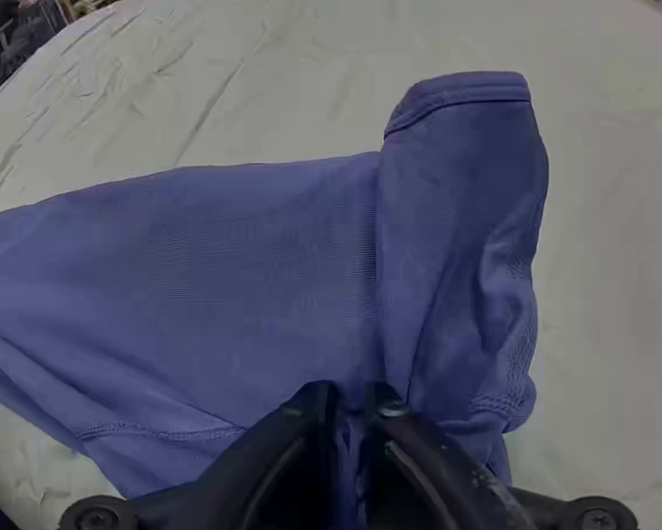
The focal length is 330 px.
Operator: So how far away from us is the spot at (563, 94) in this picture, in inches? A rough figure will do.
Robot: Approximately 8in.
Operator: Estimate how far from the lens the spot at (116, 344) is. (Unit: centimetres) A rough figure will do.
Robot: Approximately 14cm.
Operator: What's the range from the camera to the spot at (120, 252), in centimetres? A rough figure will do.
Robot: Approximately 15cm.
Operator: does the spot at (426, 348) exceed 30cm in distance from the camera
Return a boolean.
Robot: False
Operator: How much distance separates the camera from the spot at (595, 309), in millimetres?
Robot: Approximately 129mm.
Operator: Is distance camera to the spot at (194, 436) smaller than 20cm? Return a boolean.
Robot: True
